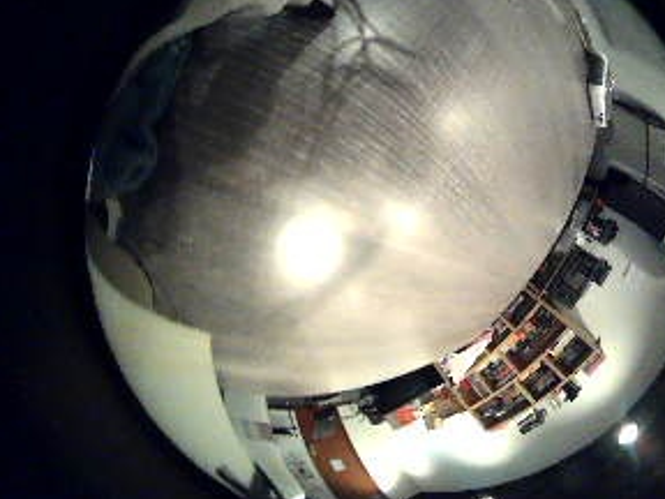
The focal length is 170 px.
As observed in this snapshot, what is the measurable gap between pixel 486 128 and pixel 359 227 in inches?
4.16

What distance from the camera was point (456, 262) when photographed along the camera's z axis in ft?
0.42

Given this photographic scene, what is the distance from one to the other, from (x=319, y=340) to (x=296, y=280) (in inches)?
3.00

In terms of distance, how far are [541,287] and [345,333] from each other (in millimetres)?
1982

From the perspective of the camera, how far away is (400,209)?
90mm

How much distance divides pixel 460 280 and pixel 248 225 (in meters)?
0.19

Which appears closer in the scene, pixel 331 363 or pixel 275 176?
pixel 275 176

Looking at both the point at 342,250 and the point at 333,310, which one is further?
the point at 333,310

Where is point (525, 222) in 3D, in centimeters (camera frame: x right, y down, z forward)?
(22.7, -2.3, 12.0)

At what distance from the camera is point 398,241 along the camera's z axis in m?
0.10

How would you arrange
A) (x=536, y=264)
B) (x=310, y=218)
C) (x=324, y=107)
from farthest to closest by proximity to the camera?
(x=536, y=264)
(x=310, y=218)
(x=324, y=107)

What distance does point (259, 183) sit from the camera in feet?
0.25

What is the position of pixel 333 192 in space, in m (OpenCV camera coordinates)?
(0.000, -0.027, 0.082)

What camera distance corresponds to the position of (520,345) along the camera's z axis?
0.94m

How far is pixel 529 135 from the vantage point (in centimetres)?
5.9

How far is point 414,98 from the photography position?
0.184 ft

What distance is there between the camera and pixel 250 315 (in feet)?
0.40

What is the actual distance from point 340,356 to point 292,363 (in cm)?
5.2

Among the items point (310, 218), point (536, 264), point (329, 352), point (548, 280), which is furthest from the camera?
point (548, 280)

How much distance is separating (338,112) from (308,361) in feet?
0.69

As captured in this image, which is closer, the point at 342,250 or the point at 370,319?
the point at 342,250

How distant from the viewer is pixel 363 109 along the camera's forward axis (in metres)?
0.06

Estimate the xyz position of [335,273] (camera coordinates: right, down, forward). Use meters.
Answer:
(0.002, 0.015, 0.111)
